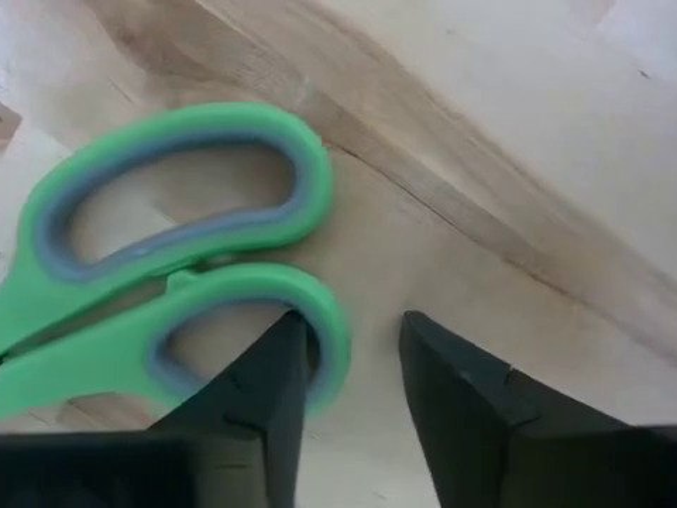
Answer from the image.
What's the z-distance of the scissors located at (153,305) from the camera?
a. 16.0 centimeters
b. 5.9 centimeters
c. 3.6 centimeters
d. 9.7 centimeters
d

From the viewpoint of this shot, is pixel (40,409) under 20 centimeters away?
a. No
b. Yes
b

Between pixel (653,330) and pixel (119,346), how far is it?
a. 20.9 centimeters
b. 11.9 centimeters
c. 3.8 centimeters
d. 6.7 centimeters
b

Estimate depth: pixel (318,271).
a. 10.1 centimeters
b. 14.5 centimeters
a

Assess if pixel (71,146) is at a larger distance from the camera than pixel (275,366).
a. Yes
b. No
a

